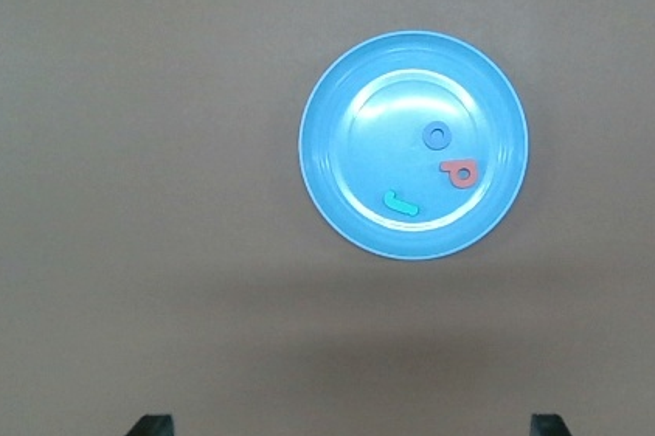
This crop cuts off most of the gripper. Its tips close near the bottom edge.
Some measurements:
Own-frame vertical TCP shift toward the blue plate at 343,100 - up
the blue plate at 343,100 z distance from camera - 0.53m
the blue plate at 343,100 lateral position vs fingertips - left 0.03m
